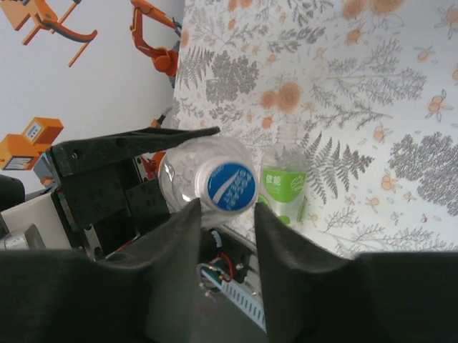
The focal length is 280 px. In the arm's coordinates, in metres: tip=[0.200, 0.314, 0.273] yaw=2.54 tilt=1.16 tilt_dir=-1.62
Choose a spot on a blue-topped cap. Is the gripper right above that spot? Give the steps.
Blue-topped cap: at (227, 186)
Going straight down, the gripper lands at: (227, 206)
Gap right in the picture ≈ -0.002 m
Gap up in the picture ≈ 0.010 m
Picture right, in the arm's axes = (cos(yaw), sin(yaw)) = (cos(2.54), sin(2.54)) = (-0.824, 0.566)
Picture up, in the arm's axes = (-sin(yaw), cos(yaw)) = (-0.566, -0.824)
Move = gap right × picture right + gap up × picture up = -0.002 × (-0.824, 0.566) + 0.010 × (-0.566, -0.824) = (-0.004, -0.009) m
Target = tip + move = (0.200, 0.314) + (-0.004, -0.009) = (0.196, 0.305) m
Length of the move = √((-0.004)² + (-0.009)²) = 0.010 m
Lined up (within 0.02 m)? 0.010 < 0.02, so yes
